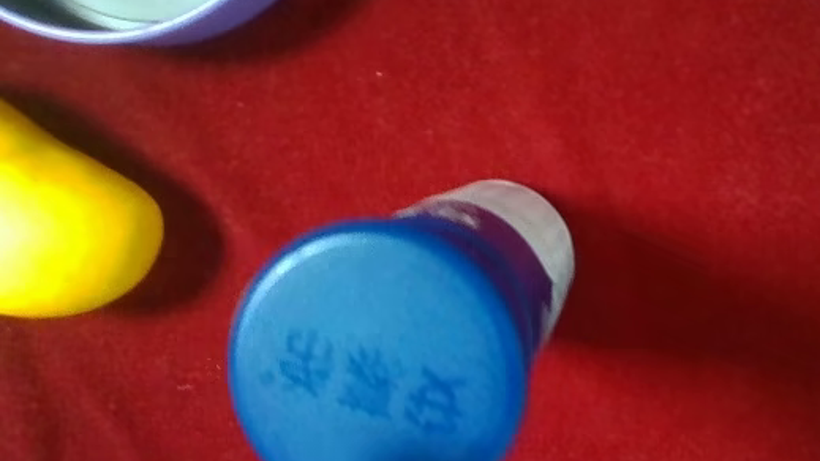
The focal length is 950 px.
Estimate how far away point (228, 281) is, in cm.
33.6
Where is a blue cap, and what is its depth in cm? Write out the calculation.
Pixel: (381, 351)
Edges: (249, 436), (507, 302)
Size in pixels = √((507 - 249)² + (436 - 302)²) = 291 px
Real size ≈ 4.8 cm
Depth = focal length · real size / size in pixels = 950 · 4.8 / 291 = 15.7 cm
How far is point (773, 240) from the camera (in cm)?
31.3
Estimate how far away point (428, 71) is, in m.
0.317
